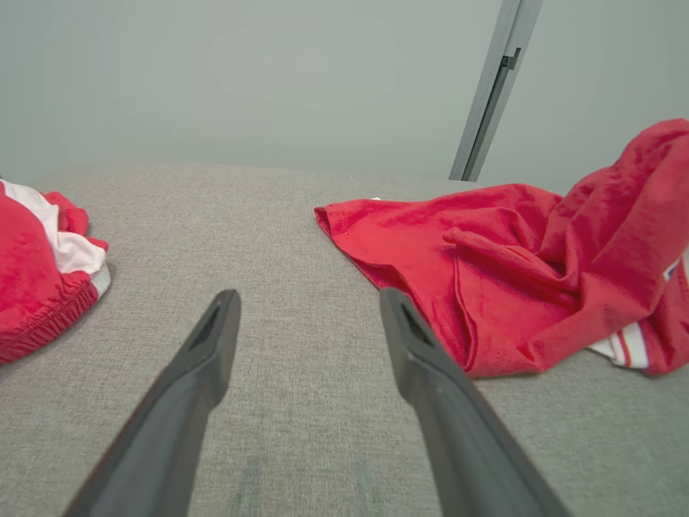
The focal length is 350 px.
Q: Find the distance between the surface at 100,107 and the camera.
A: About 61.7 centimeters.
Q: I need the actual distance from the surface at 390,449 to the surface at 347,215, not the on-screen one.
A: About 18.3 centimeters.
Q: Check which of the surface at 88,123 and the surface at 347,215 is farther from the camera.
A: The surface at 88,123.
